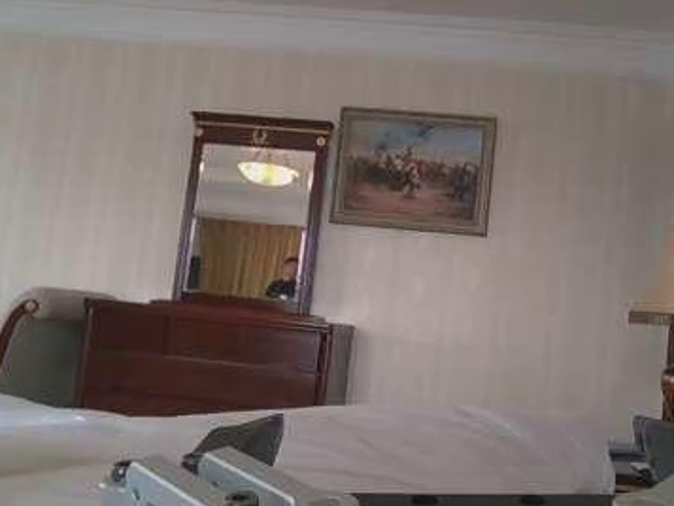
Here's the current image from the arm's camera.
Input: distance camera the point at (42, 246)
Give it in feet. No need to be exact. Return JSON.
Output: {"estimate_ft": 13}
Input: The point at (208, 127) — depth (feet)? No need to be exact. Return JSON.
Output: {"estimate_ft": 13}
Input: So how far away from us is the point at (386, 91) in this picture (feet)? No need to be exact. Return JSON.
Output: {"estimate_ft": 12}
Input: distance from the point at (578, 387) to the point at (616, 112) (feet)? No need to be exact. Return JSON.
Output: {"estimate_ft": 4}
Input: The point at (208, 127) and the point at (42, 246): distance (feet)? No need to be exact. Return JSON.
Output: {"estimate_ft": 4}
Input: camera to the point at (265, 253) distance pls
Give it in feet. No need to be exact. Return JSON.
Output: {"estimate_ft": 12}
